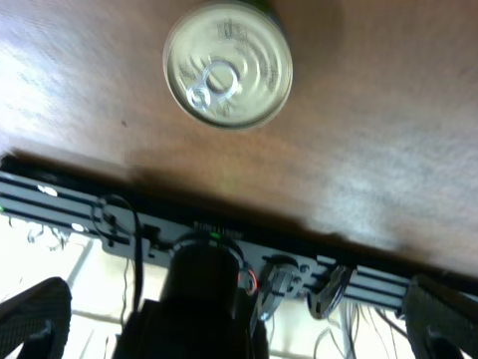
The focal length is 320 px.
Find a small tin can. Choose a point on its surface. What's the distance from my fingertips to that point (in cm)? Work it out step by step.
Where the fingertips would meet: pixel (245, 294), depth ≈ 9.5 cm
Small tin can: pixel (226, 50), depth ≈ 18.1 cm
Ahead = object depth - fingertip depth = 18.1 - 9.5 = 8.6 cm
Right of the fingertips ≈ -1.1 cm
Down from the fingertips ≈ -10.6 cm
Distance = √(ahead² + right² + down²) = √(8.6² + (-1.1)² + (-10.6)²) = 13.7 cm
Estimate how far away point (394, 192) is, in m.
0.276
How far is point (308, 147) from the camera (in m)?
0.255
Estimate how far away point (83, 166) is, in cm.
28.3
